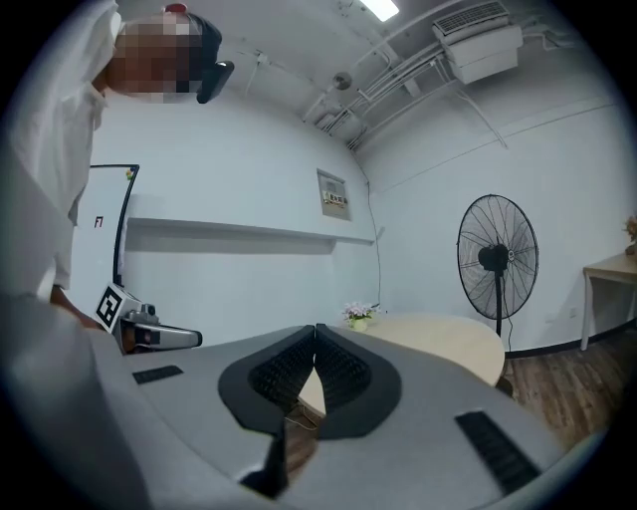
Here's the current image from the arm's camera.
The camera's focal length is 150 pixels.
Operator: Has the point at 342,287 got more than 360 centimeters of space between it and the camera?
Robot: no
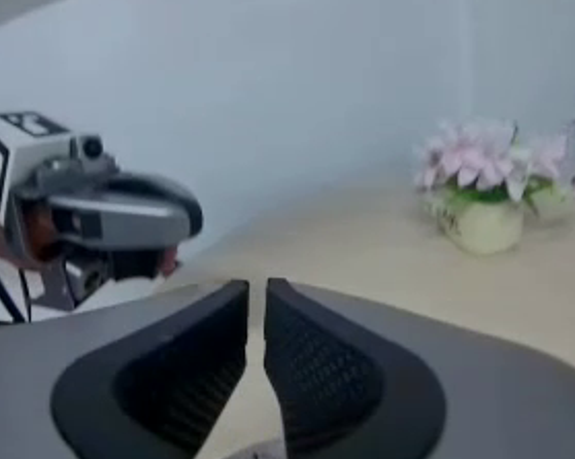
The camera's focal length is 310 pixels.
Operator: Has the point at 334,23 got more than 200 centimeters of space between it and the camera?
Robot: no
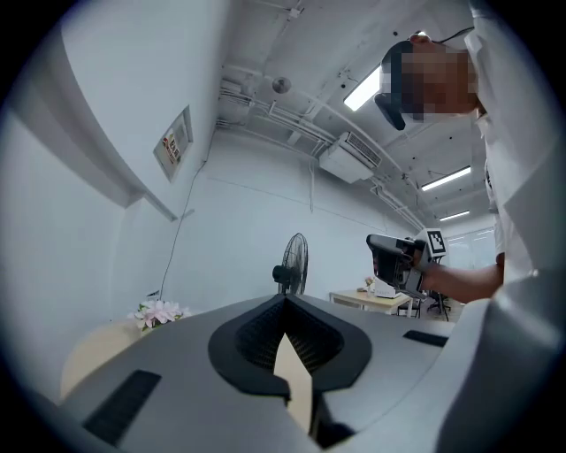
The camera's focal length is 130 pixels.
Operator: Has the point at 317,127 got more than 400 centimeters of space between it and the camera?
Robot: no
